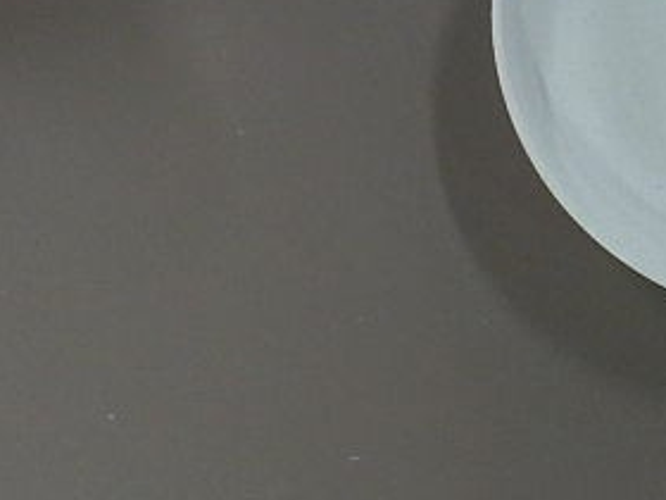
Along the camera's viewing axis, pixel (x=136, y=8) is 38.3cm out.
Along the camera's viewing axis, pixel (x=631, y=170) is 37.8cm out.
Along the camera's viewing axis, pixel (x=296, y=132) is 37.9cm out.
Along the camera's viewing axis, pixel (x=298, y=248) is 37.5cm out.
Along the camera's viewing axis, pixel (x=208, y=451) is 36.8cm out.
